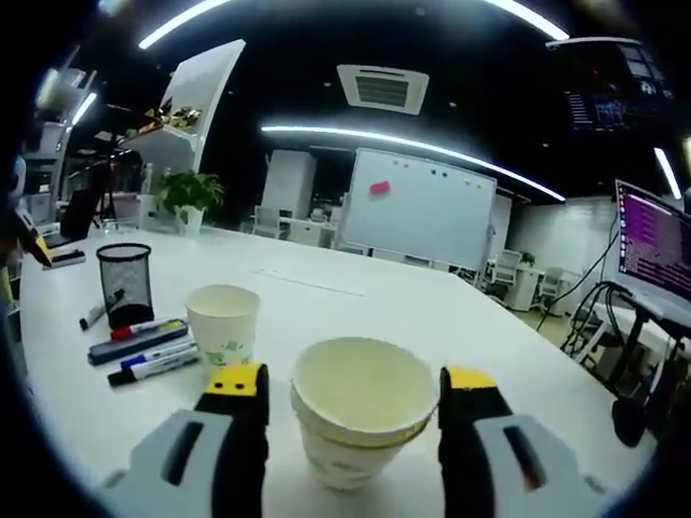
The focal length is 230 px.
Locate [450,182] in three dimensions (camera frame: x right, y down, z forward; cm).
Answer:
(56.2, -45.2, 120.7)

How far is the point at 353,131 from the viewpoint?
3476 mm

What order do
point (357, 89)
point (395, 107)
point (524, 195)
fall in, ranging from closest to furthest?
point (357, 89)
point (395, 107)
point (524, 195)

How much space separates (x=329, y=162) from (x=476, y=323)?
5838mm

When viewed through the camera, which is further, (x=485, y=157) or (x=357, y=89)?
(x=485, y=157)

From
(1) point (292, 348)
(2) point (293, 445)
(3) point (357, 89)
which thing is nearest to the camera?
(2) point (293, 445)

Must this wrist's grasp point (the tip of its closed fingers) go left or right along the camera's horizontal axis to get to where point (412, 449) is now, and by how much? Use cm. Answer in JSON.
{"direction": "right", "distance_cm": 3.6}

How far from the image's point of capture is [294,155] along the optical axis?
17.093 feet

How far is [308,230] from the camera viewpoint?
3178mm

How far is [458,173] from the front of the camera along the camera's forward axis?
1192mm

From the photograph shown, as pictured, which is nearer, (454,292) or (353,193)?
(454,292)

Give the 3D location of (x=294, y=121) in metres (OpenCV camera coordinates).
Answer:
(-1.102, -2.499, 3.467)

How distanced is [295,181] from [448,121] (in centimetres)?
391.2

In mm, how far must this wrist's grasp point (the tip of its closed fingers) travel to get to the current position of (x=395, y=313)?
333

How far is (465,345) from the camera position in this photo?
343 millimetres

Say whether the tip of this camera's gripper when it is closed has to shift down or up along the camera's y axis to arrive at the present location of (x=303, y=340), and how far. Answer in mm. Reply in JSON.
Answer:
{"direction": "down", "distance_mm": 55}

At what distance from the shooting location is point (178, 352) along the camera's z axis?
0.549ft

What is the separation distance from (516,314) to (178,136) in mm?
4368

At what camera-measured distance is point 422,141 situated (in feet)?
11.406

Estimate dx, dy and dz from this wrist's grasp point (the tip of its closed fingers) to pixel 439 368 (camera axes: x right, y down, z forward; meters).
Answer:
(0.103, 0.092, 0.140)

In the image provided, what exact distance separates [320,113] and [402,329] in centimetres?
375.4

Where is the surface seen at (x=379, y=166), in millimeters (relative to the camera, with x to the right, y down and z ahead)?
(143, -547, 1259)

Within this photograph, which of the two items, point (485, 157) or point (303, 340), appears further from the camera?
point (485, 157)

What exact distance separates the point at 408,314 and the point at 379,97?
8.828 feet

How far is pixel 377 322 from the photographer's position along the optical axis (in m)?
0.395

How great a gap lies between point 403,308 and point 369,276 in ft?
0.814

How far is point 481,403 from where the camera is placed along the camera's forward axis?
0.212ft
